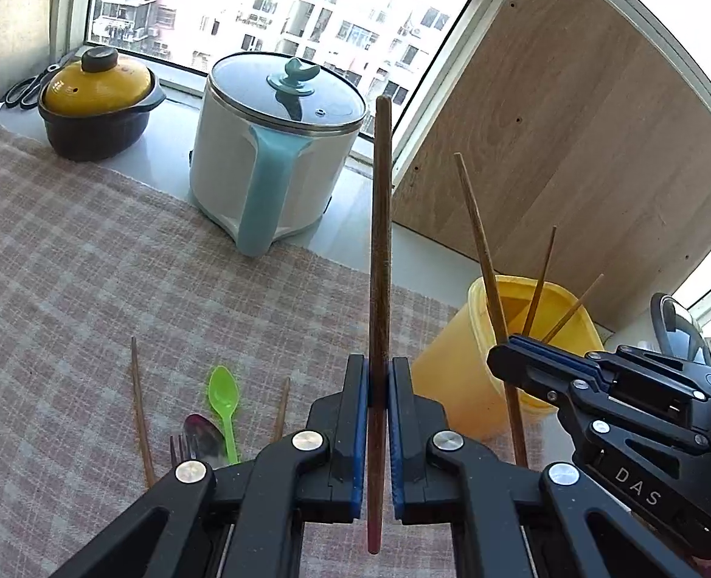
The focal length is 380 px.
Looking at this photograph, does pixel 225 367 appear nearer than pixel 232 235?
Yes

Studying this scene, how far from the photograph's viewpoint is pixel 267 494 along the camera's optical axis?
0.203 feet

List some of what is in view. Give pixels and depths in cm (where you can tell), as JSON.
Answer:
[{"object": "checked cloth", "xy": [39, 266]}, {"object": "white pot", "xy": [264, 162], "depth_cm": 27.9}, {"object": "yellow bin", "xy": [459, 375], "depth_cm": 26.9}, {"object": "dark brown chopstick", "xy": [381, 229]}, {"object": "yellow lid", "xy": [97, 101], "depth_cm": 30.7}]

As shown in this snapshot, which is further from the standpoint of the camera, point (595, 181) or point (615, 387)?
point (595, 181)

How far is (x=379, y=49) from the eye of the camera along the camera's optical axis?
1.531 ft

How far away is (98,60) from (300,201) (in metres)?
0.312

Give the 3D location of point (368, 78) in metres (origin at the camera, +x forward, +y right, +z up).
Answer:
(0.505, 0.016, 0.318)

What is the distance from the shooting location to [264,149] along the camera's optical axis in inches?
10.89

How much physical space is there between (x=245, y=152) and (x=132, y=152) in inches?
8.88

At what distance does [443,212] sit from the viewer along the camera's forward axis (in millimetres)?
491

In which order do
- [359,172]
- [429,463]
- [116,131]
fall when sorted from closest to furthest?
[429,463] < [116,131] < [359,172]

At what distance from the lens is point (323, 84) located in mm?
359

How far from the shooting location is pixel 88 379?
242mm

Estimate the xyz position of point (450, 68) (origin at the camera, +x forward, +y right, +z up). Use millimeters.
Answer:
(430, 125, 296)

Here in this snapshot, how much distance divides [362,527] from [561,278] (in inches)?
18.51

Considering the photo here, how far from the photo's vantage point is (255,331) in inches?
13.16

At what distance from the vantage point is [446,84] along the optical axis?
0.422 meters

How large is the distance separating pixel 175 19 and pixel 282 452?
0.666 meters
